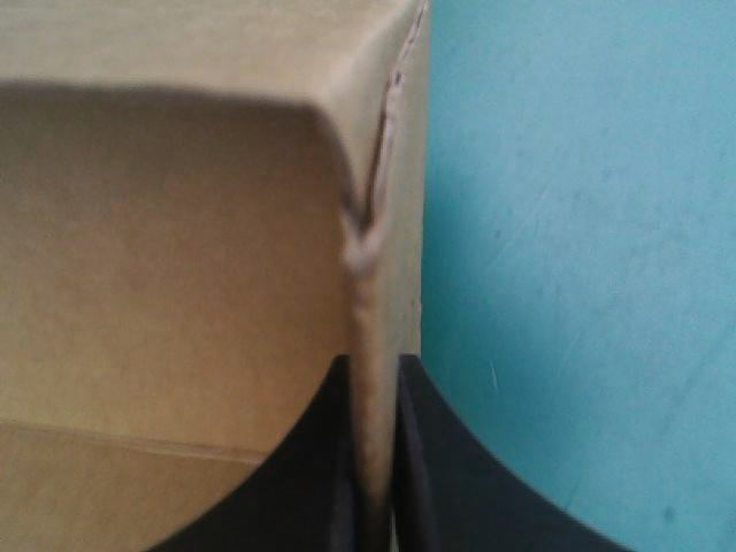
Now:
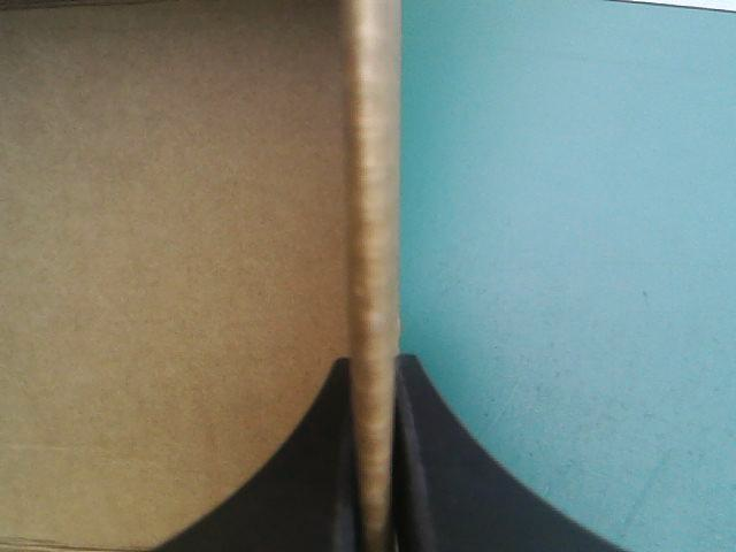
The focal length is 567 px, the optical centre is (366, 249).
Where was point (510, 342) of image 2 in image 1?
[542, 91]
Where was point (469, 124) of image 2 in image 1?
out of view
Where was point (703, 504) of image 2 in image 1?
out of view
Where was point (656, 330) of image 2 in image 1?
out of view
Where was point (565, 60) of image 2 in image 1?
out of view
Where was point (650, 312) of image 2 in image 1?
out of view
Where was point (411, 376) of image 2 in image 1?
on the gripper
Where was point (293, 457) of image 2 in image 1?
on the gripper
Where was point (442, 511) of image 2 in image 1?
on the gripper
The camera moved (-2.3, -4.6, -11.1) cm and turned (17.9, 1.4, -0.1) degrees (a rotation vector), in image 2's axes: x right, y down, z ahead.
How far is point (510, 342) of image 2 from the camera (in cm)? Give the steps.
Match in image 1: (542, 91)
Lens distortion: small
Corrected for the turn = (542, 91) rotated by (-17.9, -1.4, 0.1) degrees = (521, 273)
Shift in y = 273 - 342 = -69 px
Pixels from centre = 273 - 249 = 24 px
Depth = (focal length * move down - pixels from centre * move ahead) / shift = (567 * (-4.6) - 24 * (-11.1)) / (-69) = (-2608.2 - (-266.4)) / (-69) = -2341.8 / (-69) = 33.9 cm
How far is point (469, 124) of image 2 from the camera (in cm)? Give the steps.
Match in image 1: out of view, so can't triangulate
Depth by eye ~ 40.4 cm
